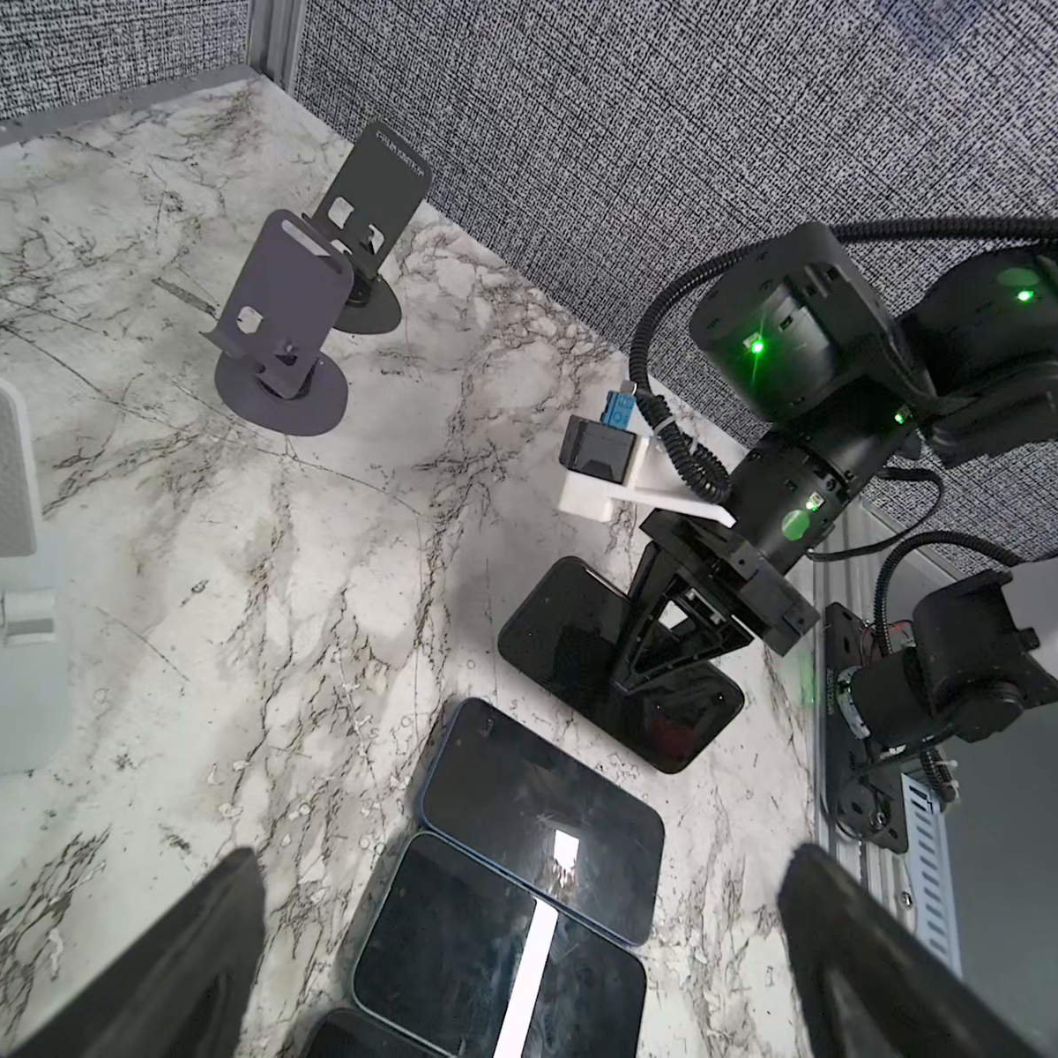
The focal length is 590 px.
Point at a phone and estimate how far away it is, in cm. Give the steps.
Position in the image: (510, 799)
Edge pixels: (438, 752), (657, 889)
Size in the image = √((657 - 438)² + (889 - 752)²) = 258 px
Real size ≈ 14.6 cm
Distance = focal length · real size / size in the image = 590 · 14.6 / 258 = 33.4 cm
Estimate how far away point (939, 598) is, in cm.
44.9
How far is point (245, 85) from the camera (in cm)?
55.2
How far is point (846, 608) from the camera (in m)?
0.56
